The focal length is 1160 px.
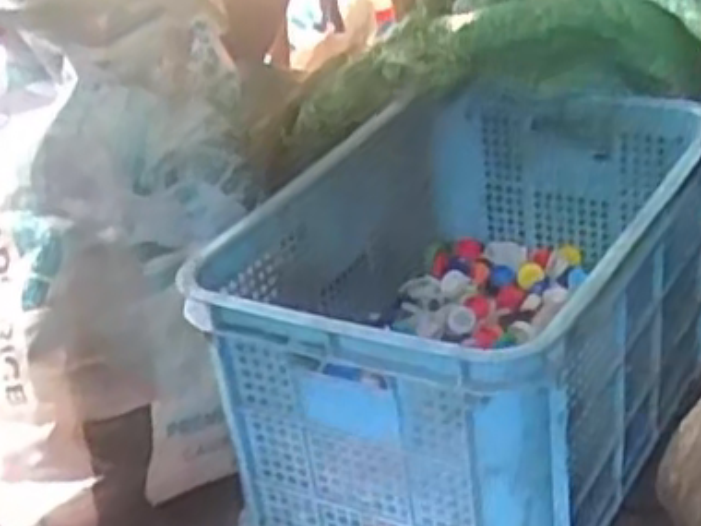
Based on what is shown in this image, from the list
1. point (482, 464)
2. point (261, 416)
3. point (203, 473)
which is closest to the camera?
point (482, 464)

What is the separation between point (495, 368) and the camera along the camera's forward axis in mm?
859

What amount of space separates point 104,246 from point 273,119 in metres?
0.41

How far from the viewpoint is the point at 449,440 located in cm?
93.1

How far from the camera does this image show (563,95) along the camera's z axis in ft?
4.08

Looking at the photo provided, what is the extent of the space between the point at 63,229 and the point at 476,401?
0.45 metres

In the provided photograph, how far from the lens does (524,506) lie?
941mm

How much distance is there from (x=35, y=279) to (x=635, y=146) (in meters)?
0.63

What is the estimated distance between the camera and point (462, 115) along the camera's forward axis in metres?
1.33

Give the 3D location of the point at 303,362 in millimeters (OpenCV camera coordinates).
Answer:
(-39, 83, 966)

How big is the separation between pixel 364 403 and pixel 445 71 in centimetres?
43.8

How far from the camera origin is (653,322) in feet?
3.64

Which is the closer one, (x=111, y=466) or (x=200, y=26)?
(x=111, y=466)

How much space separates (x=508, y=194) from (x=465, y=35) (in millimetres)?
239

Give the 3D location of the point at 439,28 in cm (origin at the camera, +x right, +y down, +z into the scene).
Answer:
(10.6, -27.6, 137.8)

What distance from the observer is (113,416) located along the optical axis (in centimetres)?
113.1

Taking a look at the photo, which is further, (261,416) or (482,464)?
(261,416)

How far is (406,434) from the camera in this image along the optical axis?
95.6 cm

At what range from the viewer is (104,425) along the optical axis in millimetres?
1132

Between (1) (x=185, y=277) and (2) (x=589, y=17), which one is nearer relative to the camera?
(1) (x=185, y=277)

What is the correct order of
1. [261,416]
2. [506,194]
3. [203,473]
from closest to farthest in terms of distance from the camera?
[261,416] → [203,473] → [506,194]

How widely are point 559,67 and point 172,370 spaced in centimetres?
51.1

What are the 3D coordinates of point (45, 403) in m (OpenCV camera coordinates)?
(-0.291, 0.134, 1.120)
